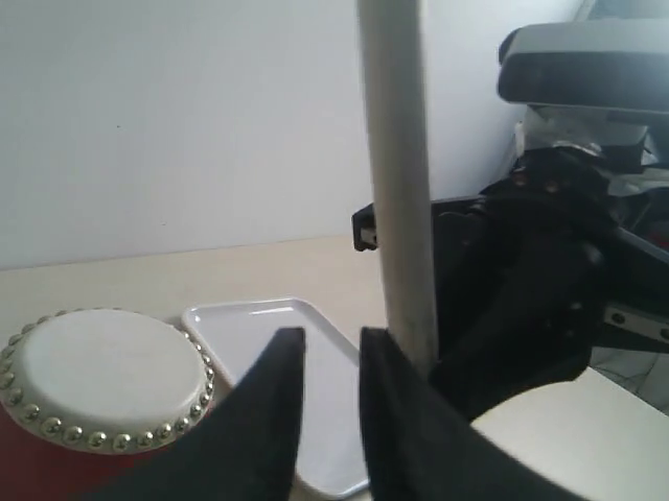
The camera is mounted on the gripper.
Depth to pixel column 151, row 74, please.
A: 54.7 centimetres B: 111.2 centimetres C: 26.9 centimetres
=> A: 54.7 centimetres
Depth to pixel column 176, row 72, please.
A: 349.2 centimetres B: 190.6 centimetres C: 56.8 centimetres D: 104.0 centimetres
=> C: 56.8 centimetres
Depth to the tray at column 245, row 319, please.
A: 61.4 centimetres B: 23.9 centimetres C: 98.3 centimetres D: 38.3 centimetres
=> A: 61.4 centimetres
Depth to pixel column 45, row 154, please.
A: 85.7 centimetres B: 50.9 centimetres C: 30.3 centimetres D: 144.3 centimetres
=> B: 50.9 centimetres
